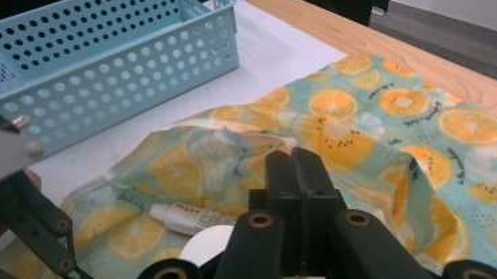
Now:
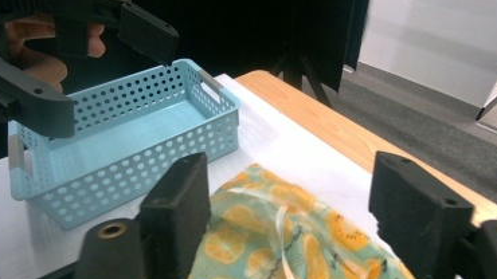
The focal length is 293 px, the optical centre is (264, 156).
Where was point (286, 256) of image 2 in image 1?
hidden
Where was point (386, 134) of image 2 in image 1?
hidden
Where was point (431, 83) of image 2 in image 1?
[478, 19]
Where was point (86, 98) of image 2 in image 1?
[57, 14]
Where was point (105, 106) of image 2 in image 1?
[83, 26]
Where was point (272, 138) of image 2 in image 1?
[281, 55]
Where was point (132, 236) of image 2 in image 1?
on the gripper
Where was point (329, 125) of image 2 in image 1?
[355, 40]
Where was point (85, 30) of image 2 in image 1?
moved
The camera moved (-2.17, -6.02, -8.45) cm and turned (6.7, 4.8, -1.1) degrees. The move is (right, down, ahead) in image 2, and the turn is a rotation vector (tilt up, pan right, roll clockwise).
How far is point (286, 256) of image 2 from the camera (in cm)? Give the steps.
Match in image 1: hidden, so can't triangulate
Estimated depth ≈ 26.7 cm
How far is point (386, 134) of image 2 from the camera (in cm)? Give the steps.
Match in image 1: hidden, so can't triangulate
Estimated depth ≈ 144.9 cm
